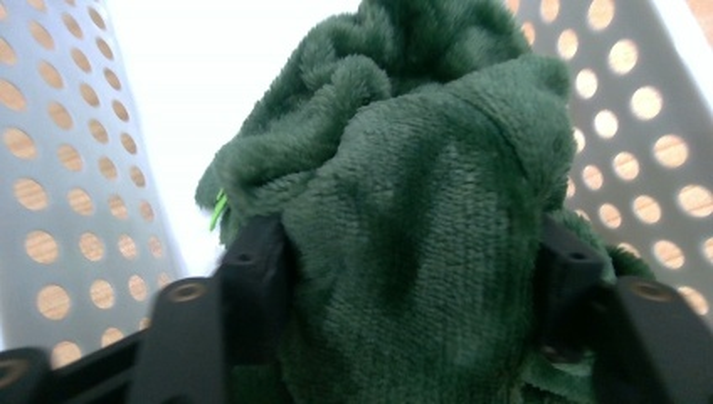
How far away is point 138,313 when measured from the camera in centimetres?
11.6

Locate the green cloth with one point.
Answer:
(421, 152)

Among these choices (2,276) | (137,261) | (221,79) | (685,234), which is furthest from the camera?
(221,79)

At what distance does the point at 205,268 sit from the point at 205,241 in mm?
11

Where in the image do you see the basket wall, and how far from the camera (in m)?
(76, 169), 0.110 m

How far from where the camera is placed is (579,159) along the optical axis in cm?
12.7

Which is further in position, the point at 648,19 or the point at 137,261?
the point at 137,261

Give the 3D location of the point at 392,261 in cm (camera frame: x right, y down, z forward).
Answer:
(0.7, 1.2, 7.4)

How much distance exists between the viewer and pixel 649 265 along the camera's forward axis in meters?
0.11

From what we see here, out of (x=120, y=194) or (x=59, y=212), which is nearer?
(x=59, y=212)

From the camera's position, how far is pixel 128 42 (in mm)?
161

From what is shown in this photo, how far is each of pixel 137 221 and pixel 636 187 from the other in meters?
0.17

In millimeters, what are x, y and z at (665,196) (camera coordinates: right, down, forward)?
(85, -2, 100)

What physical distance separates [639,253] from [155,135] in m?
0.19

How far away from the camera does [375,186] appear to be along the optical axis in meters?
0.07

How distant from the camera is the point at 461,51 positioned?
89mm

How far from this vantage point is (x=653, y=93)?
0.09m

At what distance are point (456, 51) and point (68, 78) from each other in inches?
4.88

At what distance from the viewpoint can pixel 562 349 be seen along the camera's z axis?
0.243 ft
